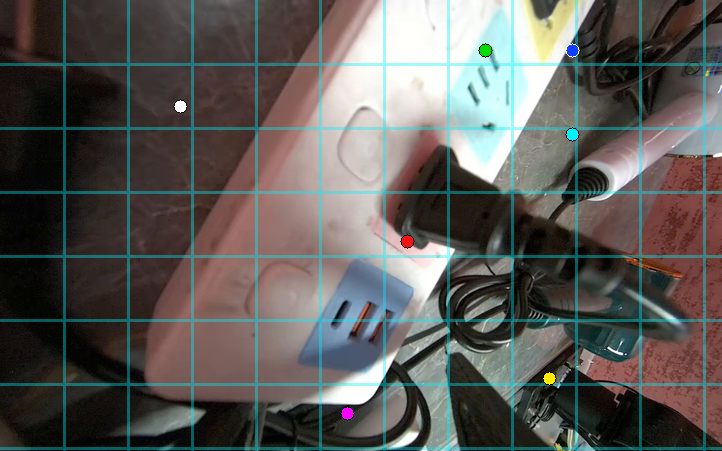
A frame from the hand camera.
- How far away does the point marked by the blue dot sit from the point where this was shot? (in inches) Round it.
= 6
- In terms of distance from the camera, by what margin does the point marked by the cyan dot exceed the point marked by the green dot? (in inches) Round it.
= 5
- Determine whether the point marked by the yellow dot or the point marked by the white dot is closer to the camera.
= point marked by the white dot
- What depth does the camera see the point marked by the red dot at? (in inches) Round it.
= 3
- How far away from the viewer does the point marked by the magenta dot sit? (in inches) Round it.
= 5
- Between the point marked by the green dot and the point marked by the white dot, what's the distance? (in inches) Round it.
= 3
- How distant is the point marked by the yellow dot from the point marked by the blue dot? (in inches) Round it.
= 16
